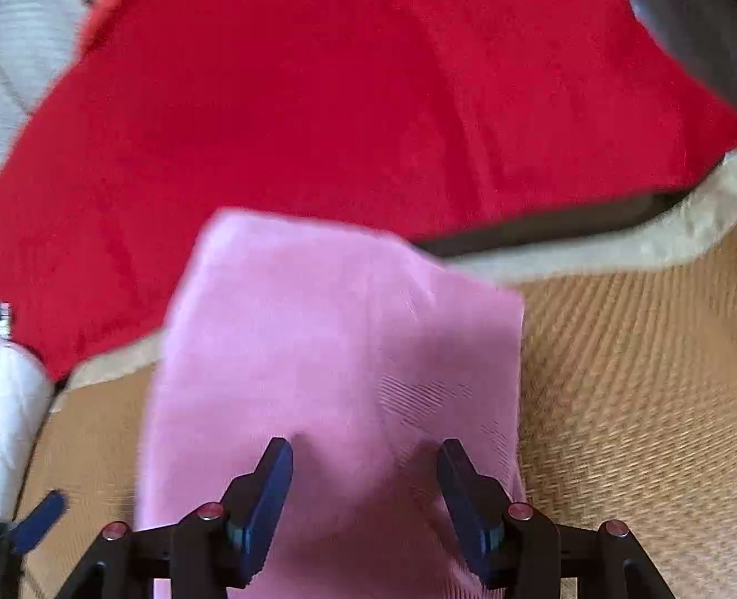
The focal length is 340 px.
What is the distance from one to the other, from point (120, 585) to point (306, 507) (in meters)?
0.084

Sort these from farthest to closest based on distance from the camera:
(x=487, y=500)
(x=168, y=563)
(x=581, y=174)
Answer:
(x=581, y=174) > (x=487, y=500) > (x=168, y=563)

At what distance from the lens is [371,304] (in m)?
0.166

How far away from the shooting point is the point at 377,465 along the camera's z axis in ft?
0.406

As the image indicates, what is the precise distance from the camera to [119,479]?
0.200m

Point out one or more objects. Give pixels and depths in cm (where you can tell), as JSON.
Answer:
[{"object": "mat", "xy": [662, 406]}, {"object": "red blanket", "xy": [355, 100], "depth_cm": 25.1}, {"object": "garment", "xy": [333, 352], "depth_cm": 15.2}]

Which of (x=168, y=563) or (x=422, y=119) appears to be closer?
(x=168, y=563)

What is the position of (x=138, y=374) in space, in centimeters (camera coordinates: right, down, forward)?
(-23.3, 6.8, 28.6)

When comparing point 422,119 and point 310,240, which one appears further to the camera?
point 422,119

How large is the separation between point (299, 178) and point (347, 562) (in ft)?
0.909

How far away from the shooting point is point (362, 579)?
0.310 ft

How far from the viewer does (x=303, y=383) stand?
14.3 centimetres

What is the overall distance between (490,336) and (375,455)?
0.080 metres

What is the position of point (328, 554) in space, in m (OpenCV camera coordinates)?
(-0.014, 0.093, 0.101)

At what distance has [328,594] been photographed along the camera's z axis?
0.298 feet

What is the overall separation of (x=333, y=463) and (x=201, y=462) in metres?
0.057

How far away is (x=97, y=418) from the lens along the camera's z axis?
0.272 metres

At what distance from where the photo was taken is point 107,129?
0.986 feet
